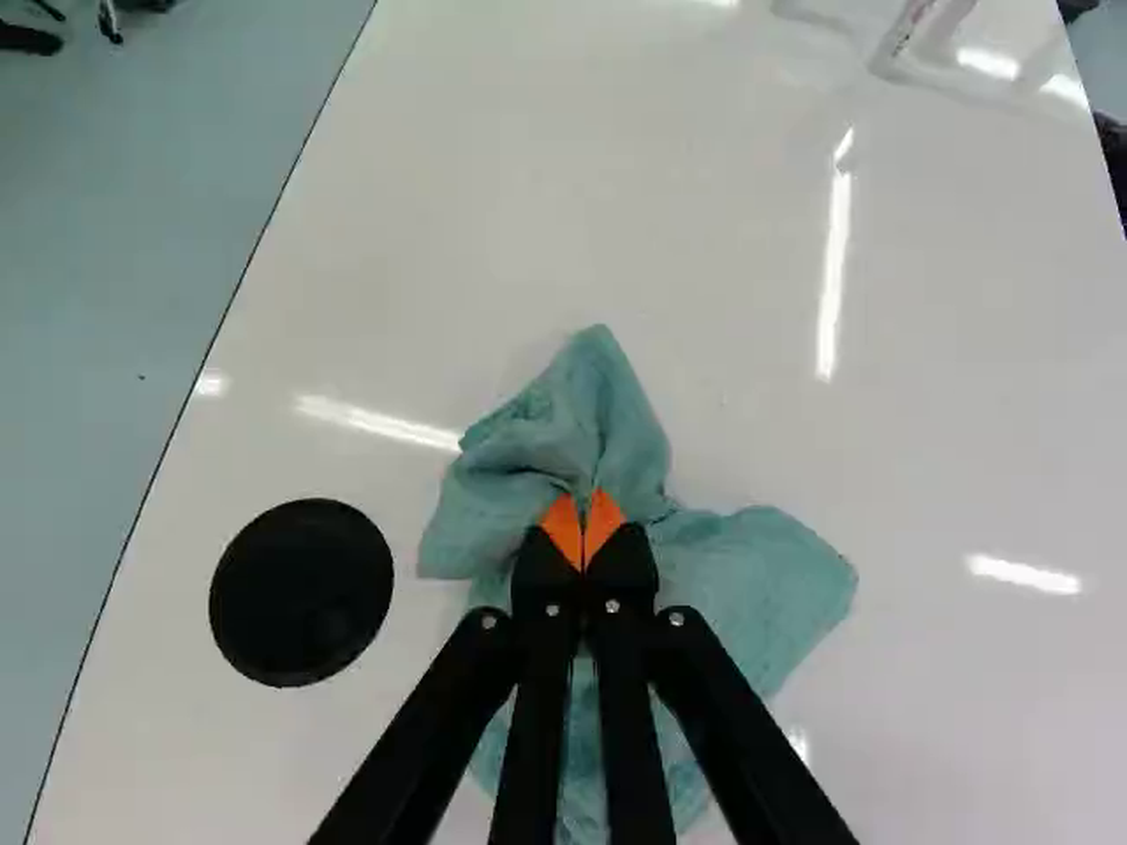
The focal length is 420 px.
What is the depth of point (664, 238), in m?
0.28
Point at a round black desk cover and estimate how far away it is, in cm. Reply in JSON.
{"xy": [300, 590], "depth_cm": 20.9}
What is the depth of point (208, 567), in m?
0.21
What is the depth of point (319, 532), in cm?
21.8
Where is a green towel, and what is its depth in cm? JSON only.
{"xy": [749, 581], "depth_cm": 20.0}
